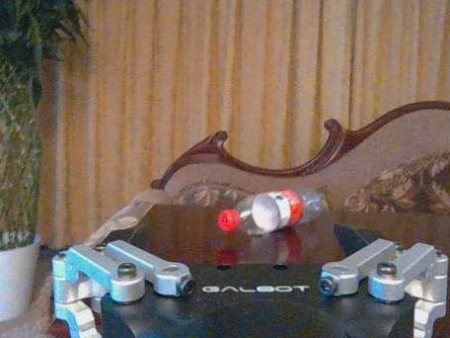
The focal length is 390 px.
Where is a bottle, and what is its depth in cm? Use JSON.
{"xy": [262, 213], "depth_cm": 63.3}
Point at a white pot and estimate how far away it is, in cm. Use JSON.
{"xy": [1, 274], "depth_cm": 176.7}
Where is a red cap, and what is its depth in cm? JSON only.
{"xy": [229, 221], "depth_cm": 58.2}
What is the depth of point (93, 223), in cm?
249.1
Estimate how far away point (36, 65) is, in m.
1.77
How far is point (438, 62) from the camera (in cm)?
244.2
